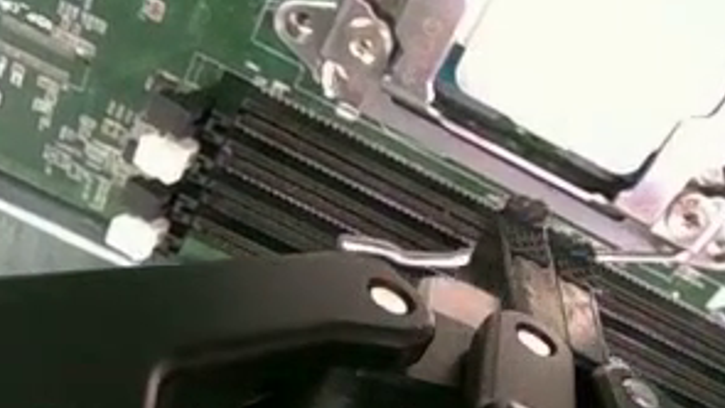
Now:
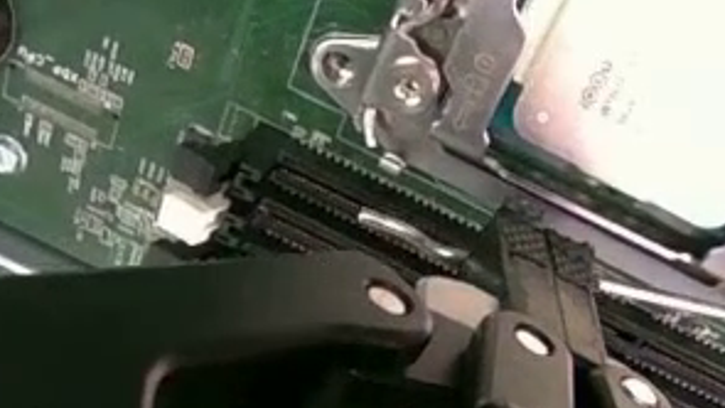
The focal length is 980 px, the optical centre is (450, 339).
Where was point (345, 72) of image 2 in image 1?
[304, 29]
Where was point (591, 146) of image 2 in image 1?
[521, 101]
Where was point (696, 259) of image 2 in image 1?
[608, 199]
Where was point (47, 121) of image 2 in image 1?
[20, 64]
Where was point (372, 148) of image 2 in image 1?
[329, 98]
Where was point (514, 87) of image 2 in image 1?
[457, 48]
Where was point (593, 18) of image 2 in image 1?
out of view
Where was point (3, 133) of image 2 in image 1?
out of view
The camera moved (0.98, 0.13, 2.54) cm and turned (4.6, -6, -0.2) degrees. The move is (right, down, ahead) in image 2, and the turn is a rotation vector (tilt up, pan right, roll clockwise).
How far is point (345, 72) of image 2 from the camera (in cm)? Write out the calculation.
In image 1: (304, 29)
Lens distortion: small
With the camera's turn undone = (304, 29) rotated by (-4.6, 6, 0.2) degrees = (411, 116)
Disparity in x = 411 − 345 = 66 px
Pixels from centre = 411 − 450 = -39 px
Depth = (focal length × move right − pixels from centre × move ahead) / disparity = (980 × 0.98 − (-39) × 2.54) / 66 = (960.4 − (-99.06)) / 66 = 1059.46 / 66 = 16.1 cm
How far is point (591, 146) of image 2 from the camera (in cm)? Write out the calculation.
In image 1: (521, 101)
Lens distortion: small
With the camera's turn undone = (521, 101) rotated by (-4.6, 6, 0.2) degrees = (624, 181)
Disparity in y = 181 − 146 = 35 px
Pixels from centre = 181 − 339 = -158 px
Depth = (focal length × move down − pixels from centre × move ahead) / disparity = (980 × 0.13 − (-158) × 2.54) / 35 = (127.4 − (-401.32)) / 35 = 528.72 / 35 = 15.1 cm
